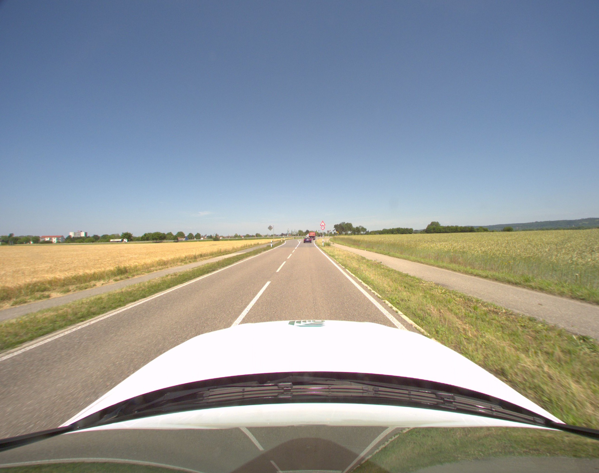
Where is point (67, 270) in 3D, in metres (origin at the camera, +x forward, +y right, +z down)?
(12.51, -13.17, 1.92)

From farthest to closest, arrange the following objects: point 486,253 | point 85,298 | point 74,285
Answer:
point 486,253 > point 74,285 > point 85,298

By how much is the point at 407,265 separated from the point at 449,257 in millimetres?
3340

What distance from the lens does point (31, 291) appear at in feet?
30.2

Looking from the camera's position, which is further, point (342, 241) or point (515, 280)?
point (342, 241)

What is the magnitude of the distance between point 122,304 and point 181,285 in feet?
6.78

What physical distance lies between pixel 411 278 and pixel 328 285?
432 centimetres

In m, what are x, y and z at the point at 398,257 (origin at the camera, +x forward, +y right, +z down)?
(18.00, 7.62, 1.78)

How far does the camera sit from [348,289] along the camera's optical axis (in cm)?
632

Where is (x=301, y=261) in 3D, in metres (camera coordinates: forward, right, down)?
(13.22, -0.13, 1.54)

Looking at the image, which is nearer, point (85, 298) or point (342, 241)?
point (85, 298)

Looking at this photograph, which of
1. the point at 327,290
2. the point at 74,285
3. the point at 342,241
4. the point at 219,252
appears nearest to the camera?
the point at 327,290

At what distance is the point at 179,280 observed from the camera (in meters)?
8.26

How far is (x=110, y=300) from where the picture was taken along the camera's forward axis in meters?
5.95

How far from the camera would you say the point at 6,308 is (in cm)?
740

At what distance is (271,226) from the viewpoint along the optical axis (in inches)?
1358

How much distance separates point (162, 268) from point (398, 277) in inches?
601

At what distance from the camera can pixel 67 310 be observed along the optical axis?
5175mm

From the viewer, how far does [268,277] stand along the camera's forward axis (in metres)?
8.30

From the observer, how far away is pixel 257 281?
299 inches

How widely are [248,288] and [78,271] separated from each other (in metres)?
11.2

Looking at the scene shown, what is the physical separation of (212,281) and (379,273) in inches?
253

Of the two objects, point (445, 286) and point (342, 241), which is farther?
point (342, 241)
